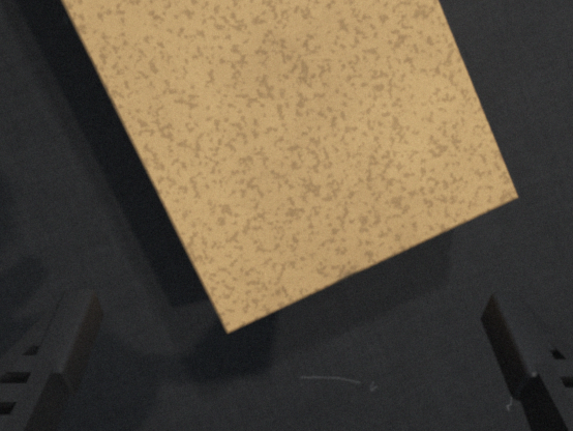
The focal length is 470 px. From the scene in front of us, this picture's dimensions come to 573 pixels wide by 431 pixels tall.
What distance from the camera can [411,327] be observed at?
18.9cm

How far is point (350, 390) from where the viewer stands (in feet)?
0.626

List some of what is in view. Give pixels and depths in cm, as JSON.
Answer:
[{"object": "box", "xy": [288, 112], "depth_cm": 13.4}]

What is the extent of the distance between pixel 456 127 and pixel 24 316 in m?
0.168

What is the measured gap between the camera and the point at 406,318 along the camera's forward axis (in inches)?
7.42

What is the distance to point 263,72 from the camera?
0.434 feet

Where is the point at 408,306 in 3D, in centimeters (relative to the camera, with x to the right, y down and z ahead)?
(4.8, 3.6, 18.8)

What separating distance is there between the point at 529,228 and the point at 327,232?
96 mm

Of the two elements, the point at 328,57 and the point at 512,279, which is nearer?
the point at 328,57

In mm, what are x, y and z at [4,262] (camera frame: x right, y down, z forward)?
(-106, 18, 177)

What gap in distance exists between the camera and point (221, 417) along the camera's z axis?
7.44 inches

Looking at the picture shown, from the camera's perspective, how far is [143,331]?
0.601ft

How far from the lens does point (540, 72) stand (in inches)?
7.09

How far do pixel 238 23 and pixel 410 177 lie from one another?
0.065 m

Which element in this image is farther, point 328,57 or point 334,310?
point 334,310

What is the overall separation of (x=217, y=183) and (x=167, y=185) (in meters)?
0.014

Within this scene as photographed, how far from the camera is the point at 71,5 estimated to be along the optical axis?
12.7cm
